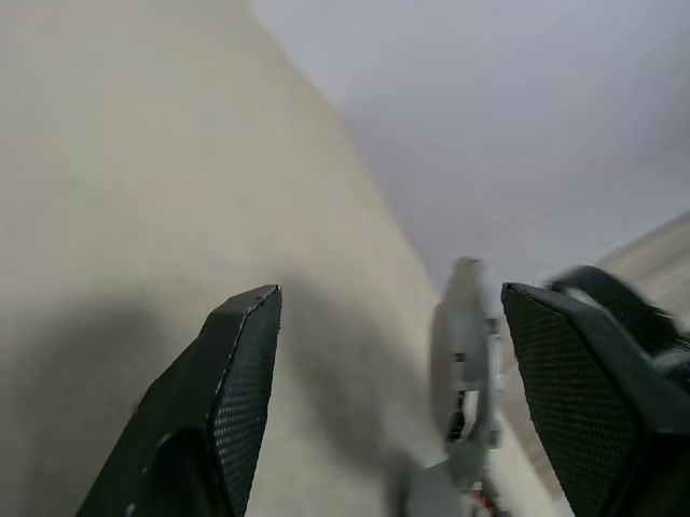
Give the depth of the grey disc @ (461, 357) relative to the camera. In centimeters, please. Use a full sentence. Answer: In camera coordinates, the grey disc @ (461, 357) has a depth of 16.7 cm.
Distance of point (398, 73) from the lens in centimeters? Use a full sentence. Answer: Point (398, 73) lies at roughly 84.5 cm from the camera.
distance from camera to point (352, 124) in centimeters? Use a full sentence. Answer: The z-distance from the camera to point (352, 124) is 87.8 cm.
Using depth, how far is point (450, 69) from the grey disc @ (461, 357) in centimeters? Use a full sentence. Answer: Measured in 3D, the distance from point (450, 69) to the grey disc @ (461, 357) is 82.1 cm.
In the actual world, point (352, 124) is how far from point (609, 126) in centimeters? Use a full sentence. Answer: distance from point (352, 124) to point (609, 126) is roughly 57.8 cm
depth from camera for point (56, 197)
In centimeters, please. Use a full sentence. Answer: From the look of it, point (56, 197) is 11.2 cm from the camera.
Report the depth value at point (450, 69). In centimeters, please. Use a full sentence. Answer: The range from the camera to point (450, 69) is 84.9 cm.
